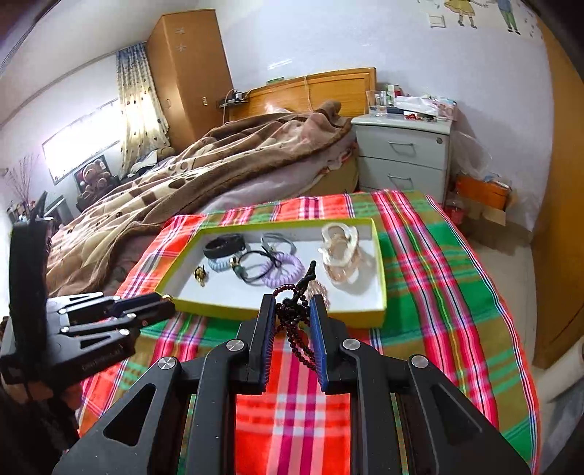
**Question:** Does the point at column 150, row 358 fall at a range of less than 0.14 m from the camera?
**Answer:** nope

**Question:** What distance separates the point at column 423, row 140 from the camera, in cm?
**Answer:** About 64 cm from the camera.

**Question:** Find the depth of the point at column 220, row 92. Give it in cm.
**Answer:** Maybe 170 cm.

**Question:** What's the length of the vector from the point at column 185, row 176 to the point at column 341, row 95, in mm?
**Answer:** Straight line: 970 mm.

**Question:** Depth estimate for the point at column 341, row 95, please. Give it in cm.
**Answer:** 108 cm.

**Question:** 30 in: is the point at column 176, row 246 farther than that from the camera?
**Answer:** nope

